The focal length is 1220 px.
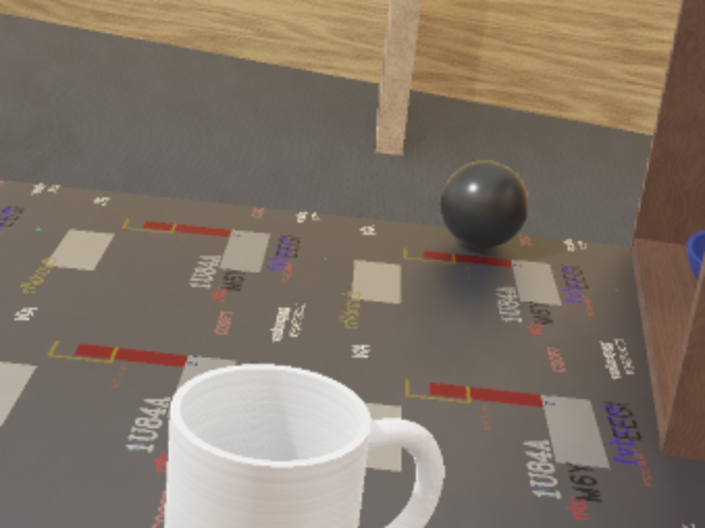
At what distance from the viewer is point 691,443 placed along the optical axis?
580 millimetres

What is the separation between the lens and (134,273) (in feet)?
2.339

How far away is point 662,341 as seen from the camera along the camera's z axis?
67.5cm

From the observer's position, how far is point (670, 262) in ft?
2.584

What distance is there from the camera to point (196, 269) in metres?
0.728

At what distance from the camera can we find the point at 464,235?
787mm

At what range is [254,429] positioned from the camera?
0.449 m

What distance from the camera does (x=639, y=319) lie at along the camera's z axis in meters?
0.727
